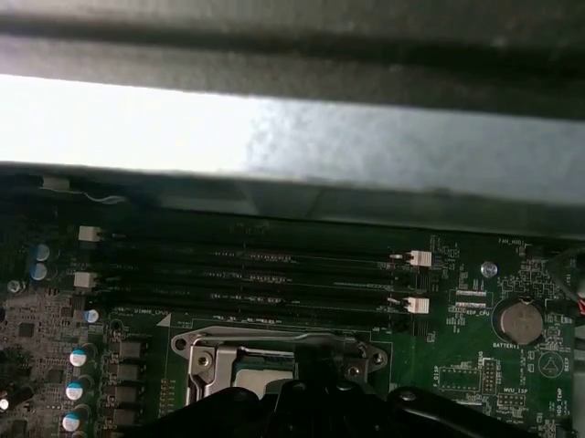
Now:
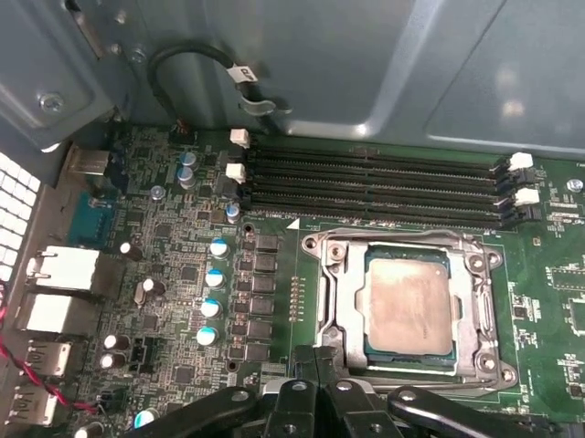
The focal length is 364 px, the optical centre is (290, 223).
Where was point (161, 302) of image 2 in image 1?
[29, 407]
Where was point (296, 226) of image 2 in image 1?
[167, 323]
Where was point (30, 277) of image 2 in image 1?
out of view
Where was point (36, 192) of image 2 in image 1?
out of view
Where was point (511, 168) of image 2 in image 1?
[409, 263]
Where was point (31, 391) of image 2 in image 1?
out of view
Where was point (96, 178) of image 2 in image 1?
out of view
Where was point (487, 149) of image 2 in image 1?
[393, 226]
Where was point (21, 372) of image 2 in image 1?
out of view
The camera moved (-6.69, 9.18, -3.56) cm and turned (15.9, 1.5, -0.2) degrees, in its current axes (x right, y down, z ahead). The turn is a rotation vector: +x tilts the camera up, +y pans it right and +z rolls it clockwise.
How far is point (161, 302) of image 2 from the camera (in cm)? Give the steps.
Same point in image 1: (29, 407)
Lens distortion: small
With the camera's turn undone = (29, 407) rotated by (-15.9, -1.5, 0.2) degrees = (-46, 564)
Disparity in y = 564 - 302 = 262 px
Pixels from centre = 564 - 223 = 341 px
Depth = (focal length · move down - pixels from centre · move ahead) / disparity = (364 · 9.18 - 341 · (-3.56)) / 262 = (3341.52 - (-1213.96)) / 262 = 4555.48 / 262 = 17.4 cm
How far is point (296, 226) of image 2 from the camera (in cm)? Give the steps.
Same point in image 1: (167, 323)
Lens distortion: small
With the camera's turn undone = (167, 323) rotated by (-15.9, -1.5, 0.2) degrees = (139, 445)
Disparity in y = 445 - 226 = 219 px
Pixels from centre = 445 - 223 = 222 px
Depth = (focal length · move down - pixels from centre · move ahead) / disparity = (364 · 9.18 - 222 · (-3.56)) / 219 = (3341.52 - (-790.32)) / 219 = 4131.84 / 219 = 18.9 cm
